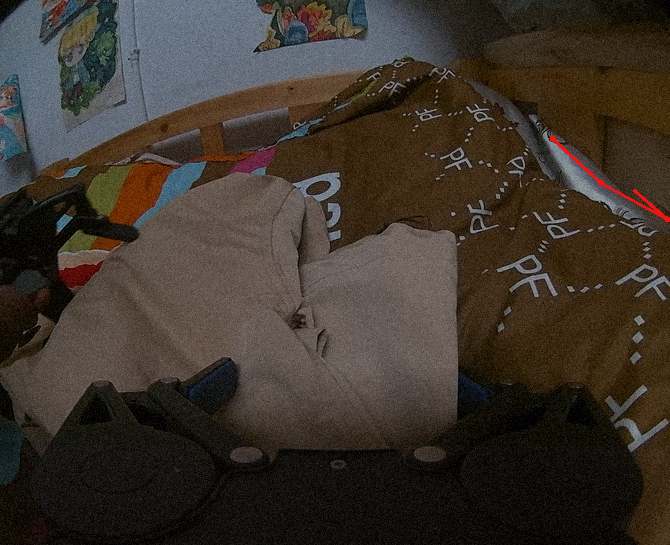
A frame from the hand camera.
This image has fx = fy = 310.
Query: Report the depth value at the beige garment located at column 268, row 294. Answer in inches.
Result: 6.2
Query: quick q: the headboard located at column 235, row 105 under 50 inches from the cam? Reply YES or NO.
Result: YES
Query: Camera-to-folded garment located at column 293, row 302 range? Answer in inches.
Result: 6.2
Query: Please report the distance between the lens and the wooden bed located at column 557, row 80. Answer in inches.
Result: 9.8
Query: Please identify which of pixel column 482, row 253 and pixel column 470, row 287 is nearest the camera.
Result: pixel column 470, row 287
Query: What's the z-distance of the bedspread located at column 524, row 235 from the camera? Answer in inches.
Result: 7.3
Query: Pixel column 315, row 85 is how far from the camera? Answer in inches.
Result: 19.4
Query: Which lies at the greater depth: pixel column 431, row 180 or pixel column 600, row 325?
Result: pixel column 431, row 180
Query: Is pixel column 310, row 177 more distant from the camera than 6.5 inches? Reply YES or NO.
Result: YES
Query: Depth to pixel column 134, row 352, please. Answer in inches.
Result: 5.0
